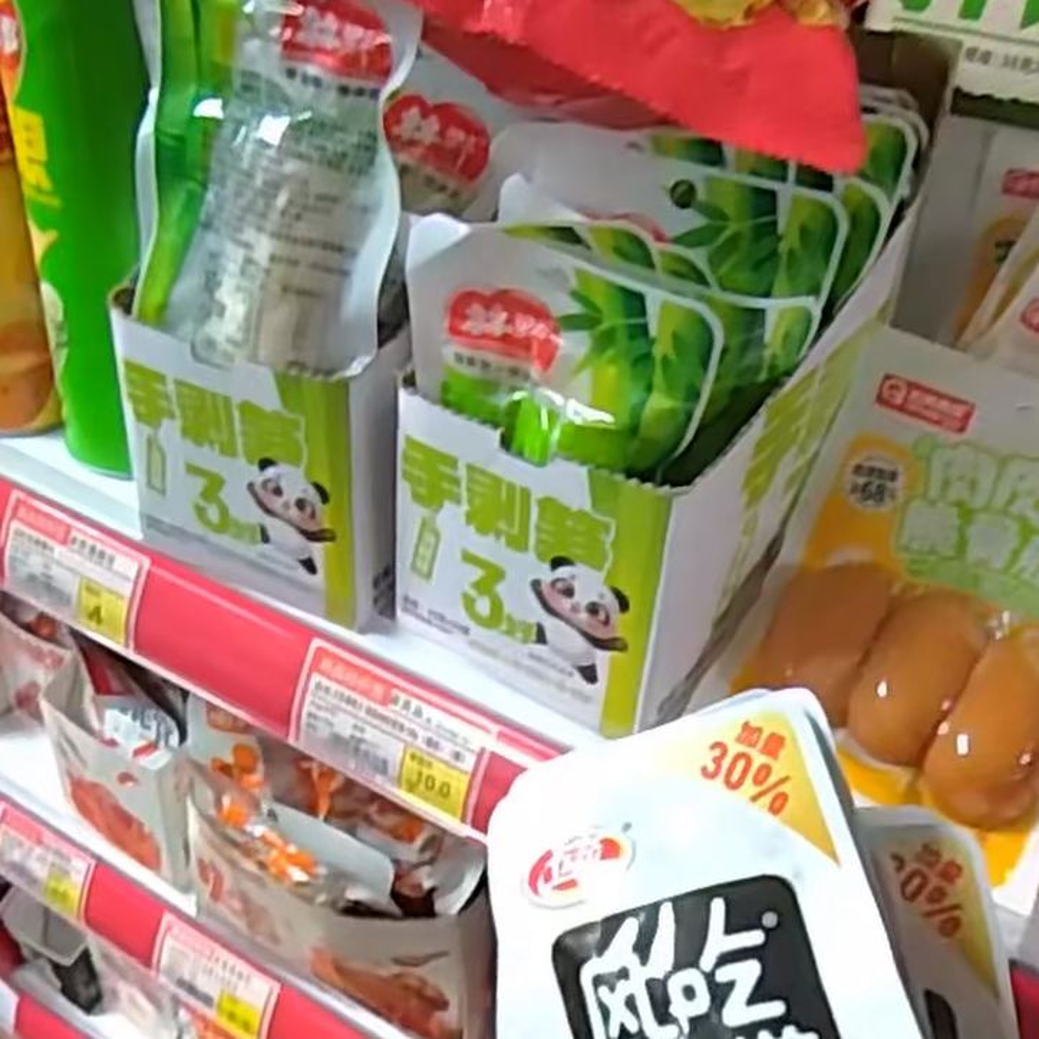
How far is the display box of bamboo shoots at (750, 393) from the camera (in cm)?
32.6
